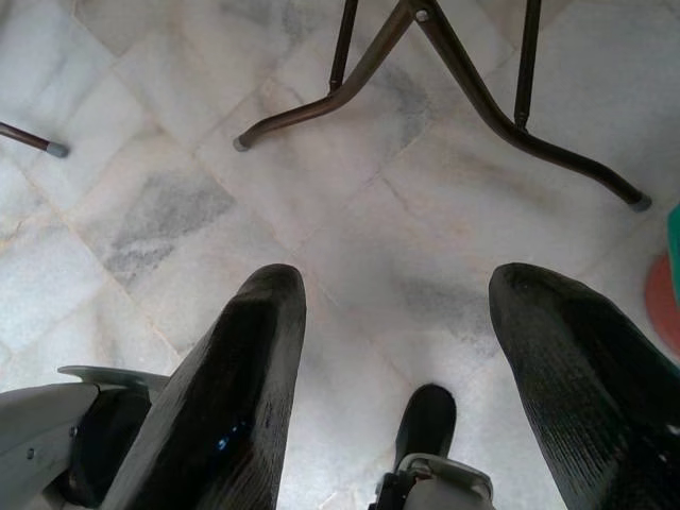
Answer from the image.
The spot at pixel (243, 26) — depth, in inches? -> Somewhere near 33.2 in.
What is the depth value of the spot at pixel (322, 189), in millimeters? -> The depth is 728 mm.
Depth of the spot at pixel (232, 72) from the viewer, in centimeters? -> 82.3 cm, roughly.
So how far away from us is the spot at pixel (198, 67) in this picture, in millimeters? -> Estimated at 842 mm.
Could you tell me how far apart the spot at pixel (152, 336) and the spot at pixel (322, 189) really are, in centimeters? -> Roughly 38.4 cm in a straight line.
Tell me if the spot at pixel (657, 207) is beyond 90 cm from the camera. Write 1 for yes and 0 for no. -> 0
